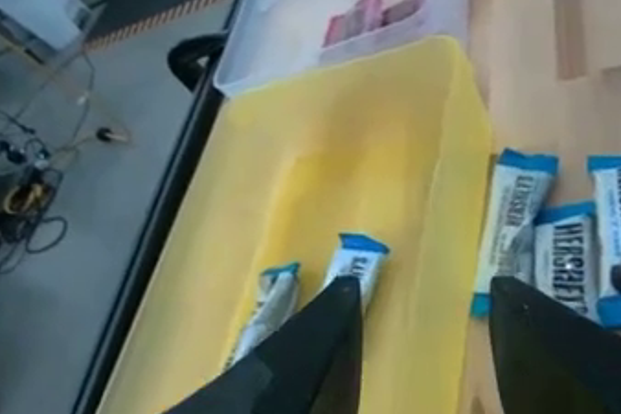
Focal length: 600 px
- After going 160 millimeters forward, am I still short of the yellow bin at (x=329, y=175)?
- Yes
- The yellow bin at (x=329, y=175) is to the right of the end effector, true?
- No
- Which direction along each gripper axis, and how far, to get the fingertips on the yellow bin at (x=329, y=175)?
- Left by 42 millimeters, down by 75 millimeters and forward by 308 millimeters
